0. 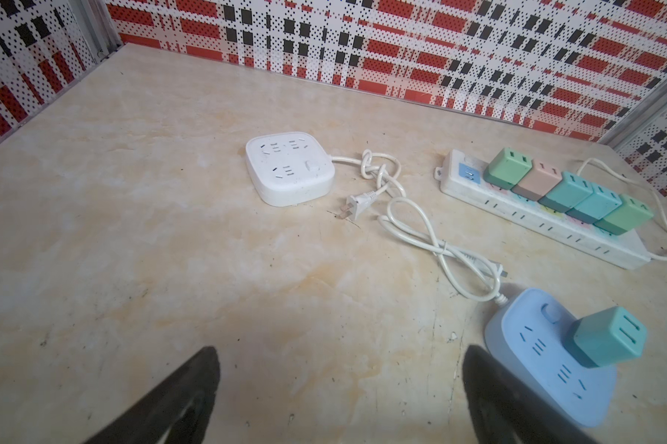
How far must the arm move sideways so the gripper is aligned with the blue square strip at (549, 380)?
right: 0.182 metres
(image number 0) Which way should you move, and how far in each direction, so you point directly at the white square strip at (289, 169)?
left: 0.059 metres and up: 0.002 metres
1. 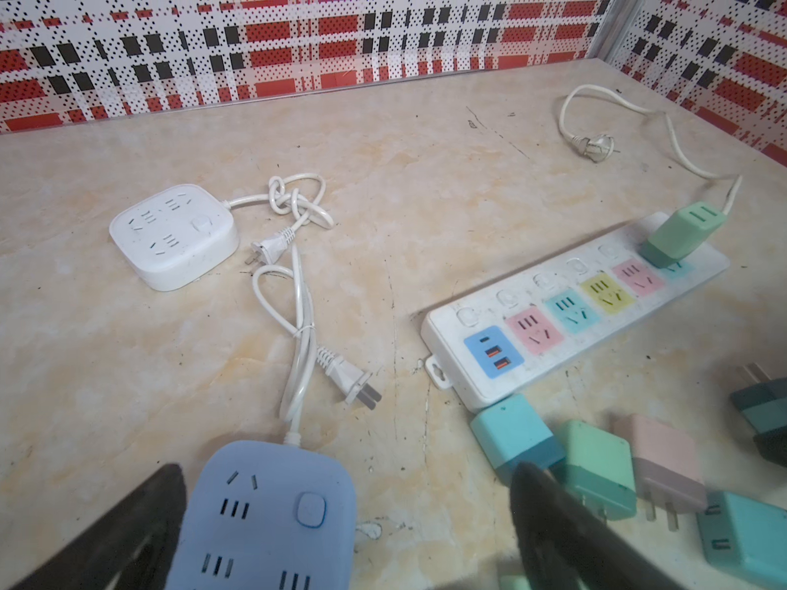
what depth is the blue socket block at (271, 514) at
0.191 metres
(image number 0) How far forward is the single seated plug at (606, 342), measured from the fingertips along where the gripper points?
0.080 metres
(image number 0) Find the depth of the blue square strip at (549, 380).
0.217 metres
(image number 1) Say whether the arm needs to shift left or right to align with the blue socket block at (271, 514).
left
